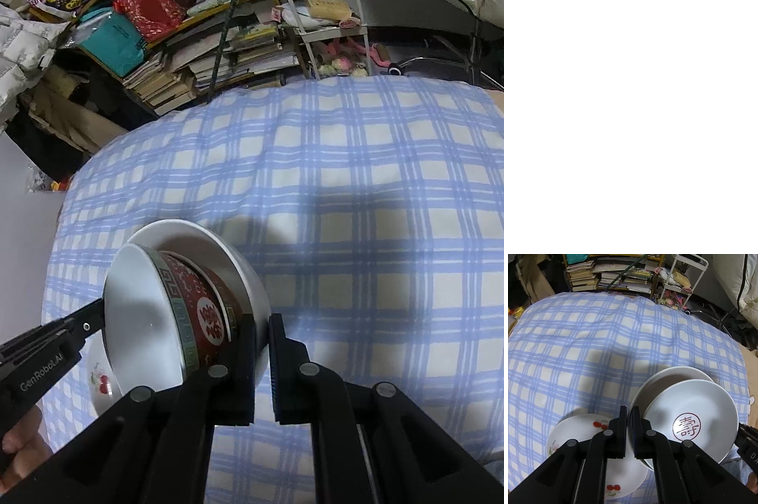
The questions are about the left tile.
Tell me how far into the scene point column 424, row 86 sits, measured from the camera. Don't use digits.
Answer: twenty centimetres
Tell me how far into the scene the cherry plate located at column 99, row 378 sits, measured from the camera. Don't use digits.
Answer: twenty-six centimetres
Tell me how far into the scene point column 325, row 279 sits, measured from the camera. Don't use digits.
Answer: twenty-one centimetres
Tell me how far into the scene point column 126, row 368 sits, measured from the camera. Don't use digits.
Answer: fifteen centimetres
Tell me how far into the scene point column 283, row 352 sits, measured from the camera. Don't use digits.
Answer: nine centimetres
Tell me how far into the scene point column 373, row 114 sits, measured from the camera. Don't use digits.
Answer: twenty-two centimetres
